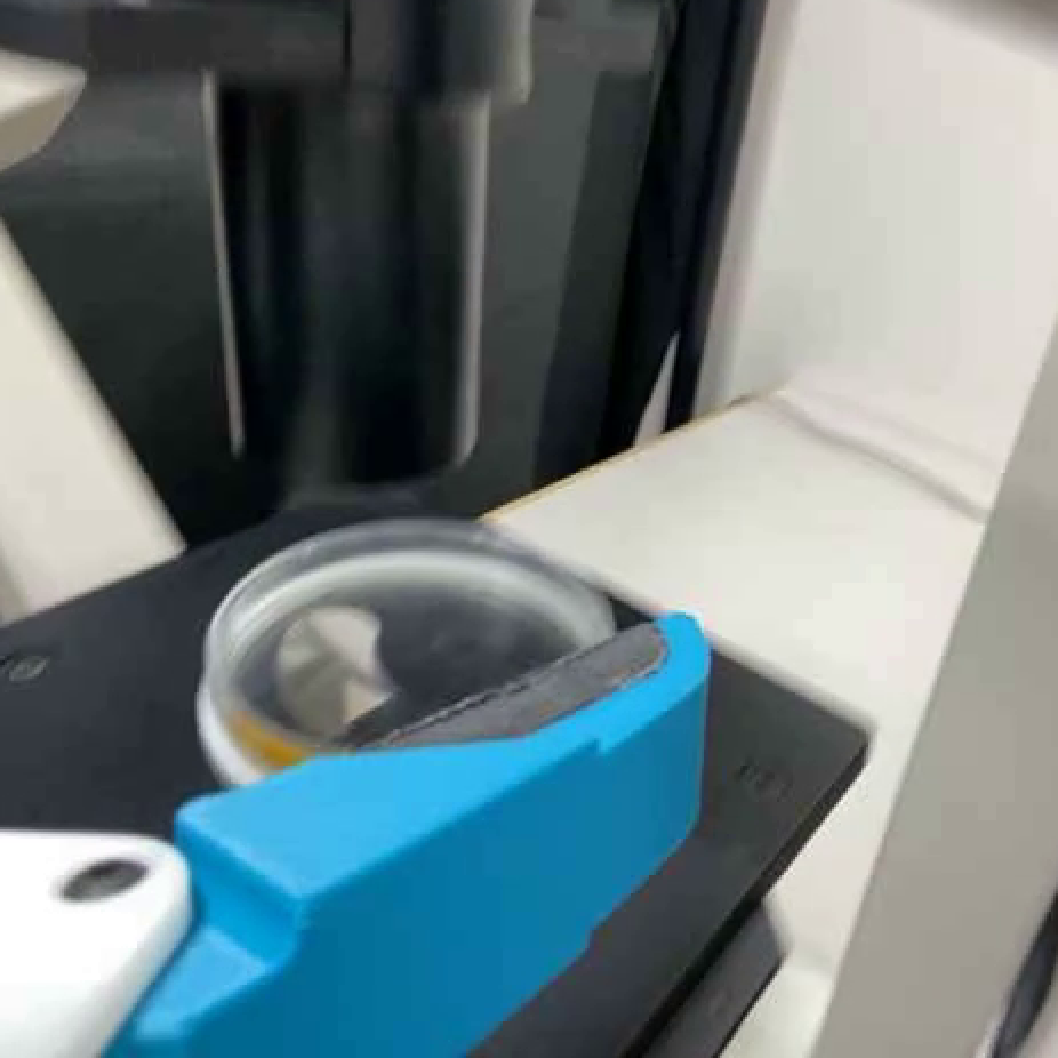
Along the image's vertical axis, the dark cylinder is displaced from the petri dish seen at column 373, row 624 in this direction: up.
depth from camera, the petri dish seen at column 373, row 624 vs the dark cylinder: farther
